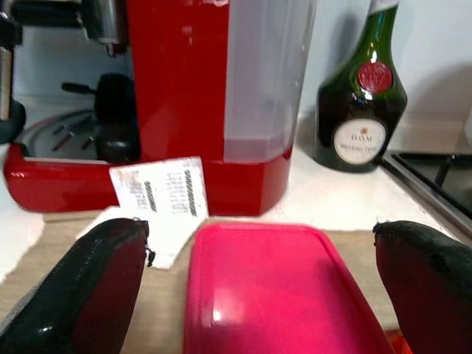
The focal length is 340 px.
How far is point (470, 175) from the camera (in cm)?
37.9
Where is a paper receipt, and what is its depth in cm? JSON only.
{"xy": [158, 197], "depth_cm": 24.5}
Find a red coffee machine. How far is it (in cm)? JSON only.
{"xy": [196, 93], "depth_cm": 22.2}
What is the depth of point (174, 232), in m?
0.24
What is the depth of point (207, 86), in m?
0.22
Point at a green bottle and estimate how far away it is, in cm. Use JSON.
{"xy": [362, 93], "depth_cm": 33.5}
